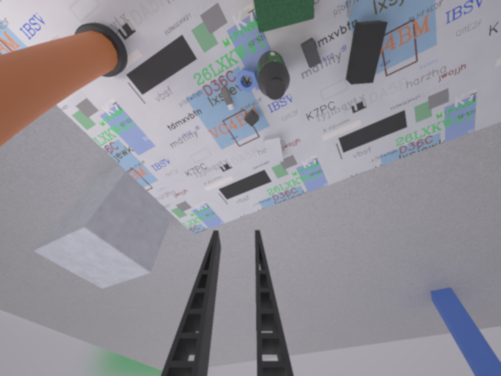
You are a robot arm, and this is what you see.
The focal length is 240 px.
[request] If I wanted my jaws lined up with the block located at 365,51, how far would I slide sideways? (Unit: centimetres) Digits only. Count left as positive.
[reply] -21.4
[request] How far must the end effector move forward until its tips are level with the USB stick? (Unit: centimetres) Digits only.
[reply] 42.5
[request] does the tool need to go right to center on the block located at 311,52
[reply] Yes.
[request] What is the projected distance from the fingertips to the bottle along the approach direction? (Unit: centimetres) Digits only.
[reply] 29.9
[request] how far the block located at 273,148 from gripper fingers
(Unit: centimetres) Digits only.
[reply] 44.9
